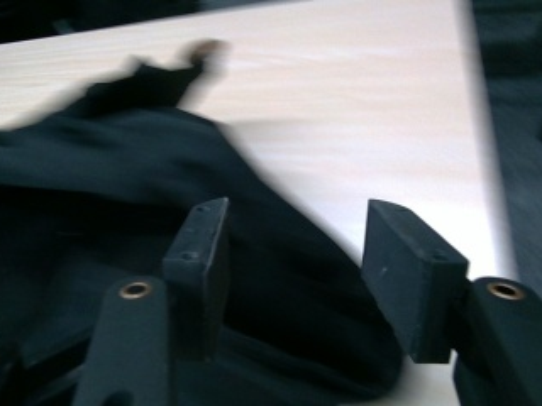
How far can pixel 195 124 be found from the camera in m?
0.242

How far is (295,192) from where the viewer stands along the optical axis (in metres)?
0.260

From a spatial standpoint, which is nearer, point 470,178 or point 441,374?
point 441,374

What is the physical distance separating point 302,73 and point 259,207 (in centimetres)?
18.2

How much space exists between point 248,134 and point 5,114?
0.315 metres

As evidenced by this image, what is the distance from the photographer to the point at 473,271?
0.661 ft

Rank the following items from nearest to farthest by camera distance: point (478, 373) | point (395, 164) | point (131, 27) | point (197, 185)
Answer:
point (478, 373)
point (197, 185)
point (395, 164)
point (131, 27)

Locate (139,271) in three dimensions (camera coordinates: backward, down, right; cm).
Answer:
(-23.0, 4.3, -8.2)

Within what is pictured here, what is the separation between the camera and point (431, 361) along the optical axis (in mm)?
77

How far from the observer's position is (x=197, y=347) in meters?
0.074

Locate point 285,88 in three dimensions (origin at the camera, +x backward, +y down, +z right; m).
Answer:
(-0.334, -0.104, 0.013)

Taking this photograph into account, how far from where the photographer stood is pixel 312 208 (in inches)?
9.80

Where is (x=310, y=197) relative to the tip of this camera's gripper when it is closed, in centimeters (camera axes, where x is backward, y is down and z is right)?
(-14.2, -1.1, 2.0)

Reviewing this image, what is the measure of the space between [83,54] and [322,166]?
0.383 meters

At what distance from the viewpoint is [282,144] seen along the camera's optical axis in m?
0.291

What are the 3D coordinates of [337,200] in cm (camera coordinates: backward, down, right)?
(-24.8, -0.2, 4.5)

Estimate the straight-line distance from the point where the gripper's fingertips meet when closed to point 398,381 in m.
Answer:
0.111

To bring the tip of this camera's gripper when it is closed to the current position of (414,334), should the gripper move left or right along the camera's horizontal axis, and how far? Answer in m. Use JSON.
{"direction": "right", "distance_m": 0.023}

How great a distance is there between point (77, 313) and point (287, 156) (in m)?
0.177

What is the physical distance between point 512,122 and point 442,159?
1.026 metres

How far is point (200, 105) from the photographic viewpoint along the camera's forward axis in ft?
1.137

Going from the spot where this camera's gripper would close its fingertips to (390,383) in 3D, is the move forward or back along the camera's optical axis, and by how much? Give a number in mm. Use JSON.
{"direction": "forward", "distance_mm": 57}

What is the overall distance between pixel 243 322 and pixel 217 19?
389 millimetres

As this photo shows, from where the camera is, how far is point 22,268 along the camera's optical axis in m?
0.235

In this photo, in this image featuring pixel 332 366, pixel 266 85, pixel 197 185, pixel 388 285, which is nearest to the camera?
pixel 388 285

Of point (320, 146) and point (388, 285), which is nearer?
point (388, 285)

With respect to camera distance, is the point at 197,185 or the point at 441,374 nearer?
the point at 441,374
